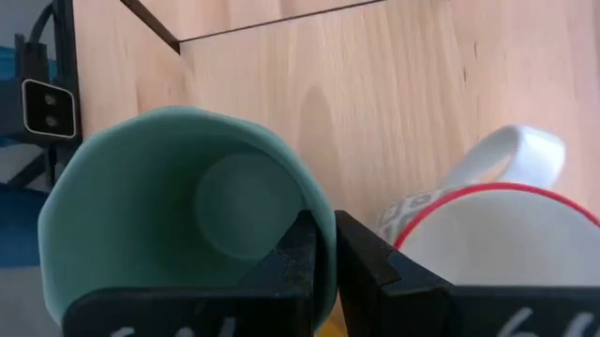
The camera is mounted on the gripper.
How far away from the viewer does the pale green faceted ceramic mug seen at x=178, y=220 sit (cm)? 15.1 centimeters
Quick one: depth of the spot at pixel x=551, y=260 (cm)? 11.0 centimeters
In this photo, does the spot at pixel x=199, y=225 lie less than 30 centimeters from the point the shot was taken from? yes
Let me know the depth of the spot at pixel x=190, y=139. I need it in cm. 11.8 centimeters
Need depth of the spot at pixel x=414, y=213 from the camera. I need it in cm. 11.0 centimeters
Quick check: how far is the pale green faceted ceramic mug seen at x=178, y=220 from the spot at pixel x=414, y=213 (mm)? 110 millimeters
